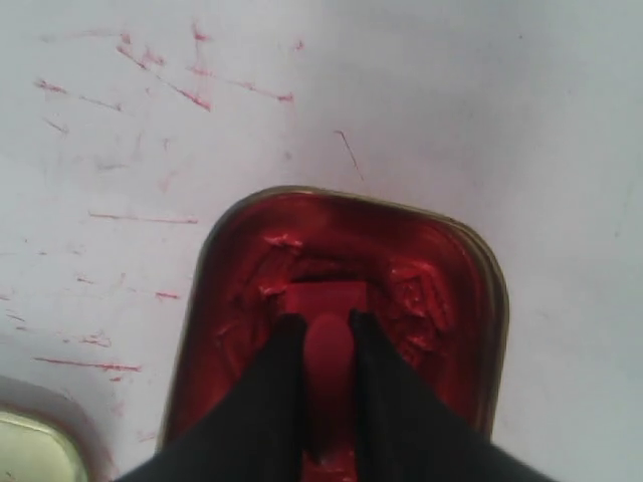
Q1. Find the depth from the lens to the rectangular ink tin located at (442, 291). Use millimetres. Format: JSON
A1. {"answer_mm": 146}

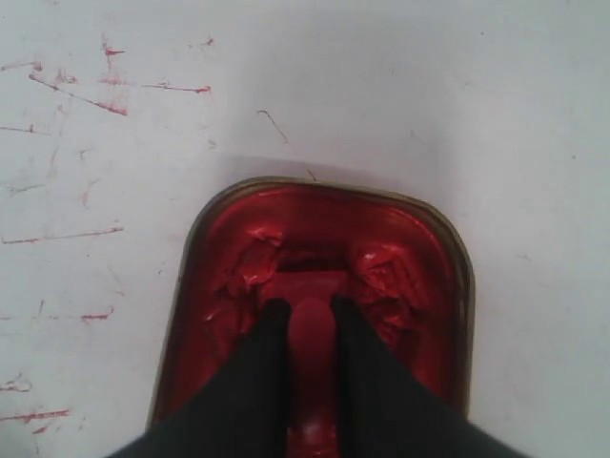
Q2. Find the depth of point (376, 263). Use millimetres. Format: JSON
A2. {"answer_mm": 141}

